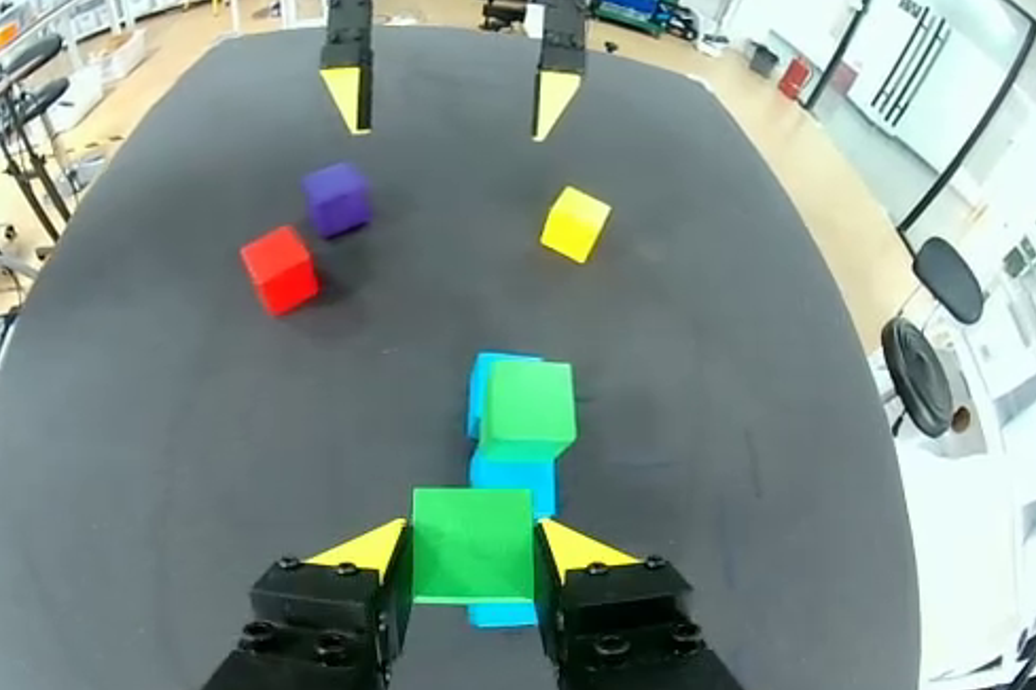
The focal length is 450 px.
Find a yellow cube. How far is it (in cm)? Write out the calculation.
Pixel: (575, 221)
Endpoints: (549, 212), (599, 236)
Size in the image = sqrt((599 - 549)**2 + (236 - 212)**2) = 55 px
Physical size ~ 3.3 cm
Depth = focal length * physical size / size in the image = 450 * 3.3 / 55 = 27.0 cm
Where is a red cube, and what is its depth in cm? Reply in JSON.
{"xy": [278, 263], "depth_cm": 20.2}
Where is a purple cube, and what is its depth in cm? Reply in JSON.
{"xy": [335, 189], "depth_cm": 23.1}
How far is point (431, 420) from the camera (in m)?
0.21
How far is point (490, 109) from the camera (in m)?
0.35
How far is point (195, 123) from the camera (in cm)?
29.9
